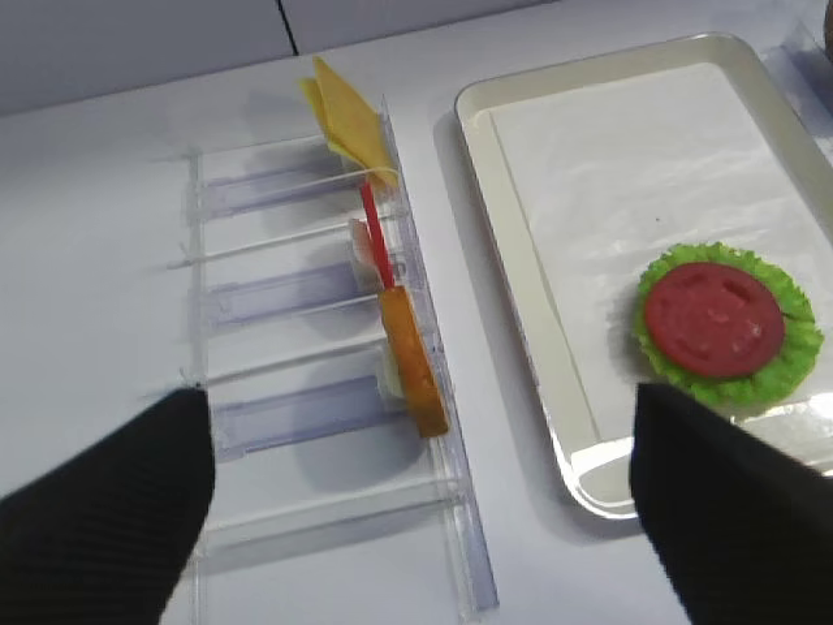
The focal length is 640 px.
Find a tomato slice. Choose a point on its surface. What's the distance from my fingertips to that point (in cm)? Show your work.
Where the fingertips would meet: at (423, 429), depth ≈ 12.1 cm
Tomato slice: at (712, 318), depth ≈ 41.4 cm
Ahead = object depth − fingertip depth = 41.4 − 12.1 = 29.3 cm
Right of the fingertips ≈ 18.9 cm
Down from the fingertips ≈ -0.5 cm
Distance = √(ahead² + right² + down²) = √(29.3² + 18.9² + (-0.5)²) = 34.9 cm
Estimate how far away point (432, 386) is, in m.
0.351
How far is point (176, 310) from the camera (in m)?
0.493
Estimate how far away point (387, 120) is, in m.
0.562
